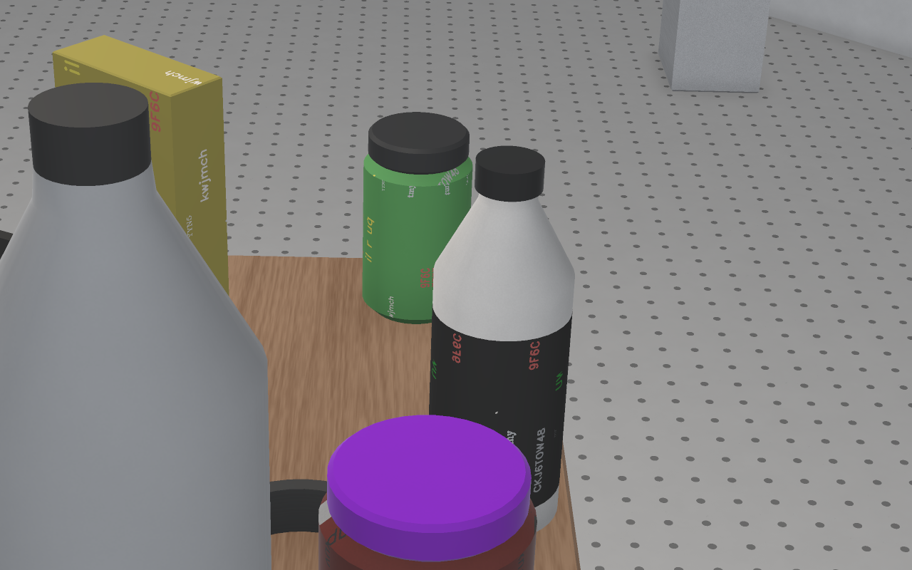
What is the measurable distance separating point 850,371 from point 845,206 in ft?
1.87

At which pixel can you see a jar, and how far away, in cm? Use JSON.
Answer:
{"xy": [411, 209], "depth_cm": 93.2}

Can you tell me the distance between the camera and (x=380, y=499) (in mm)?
563

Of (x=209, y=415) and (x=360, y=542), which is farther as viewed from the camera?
(x=360, y=542)

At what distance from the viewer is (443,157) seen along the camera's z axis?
36.35 inches

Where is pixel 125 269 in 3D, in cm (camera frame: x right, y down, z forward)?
(-8.4, -0.4, 43.7)

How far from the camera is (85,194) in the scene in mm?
431

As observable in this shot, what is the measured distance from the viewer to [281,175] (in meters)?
3.03

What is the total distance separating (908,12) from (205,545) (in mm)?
3397

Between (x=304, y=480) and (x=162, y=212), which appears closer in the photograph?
(x=162, y=212)

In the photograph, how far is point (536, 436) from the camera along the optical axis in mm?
775

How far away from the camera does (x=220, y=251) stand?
885 mm

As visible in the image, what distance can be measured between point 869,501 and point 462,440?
67.55 inches

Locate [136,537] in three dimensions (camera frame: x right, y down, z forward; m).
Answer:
(-0.083, 0.066, 0.449)

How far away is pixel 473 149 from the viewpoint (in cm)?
315.8

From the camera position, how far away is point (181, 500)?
450 millimetres

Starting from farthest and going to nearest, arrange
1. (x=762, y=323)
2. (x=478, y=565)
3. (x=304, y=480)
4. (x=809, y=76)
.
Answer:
(x=809, y=76)
(x=762, y=323)
(x=304, y=480)
(x=478, y=565)

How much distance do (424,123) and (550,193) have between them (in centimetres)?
206.0
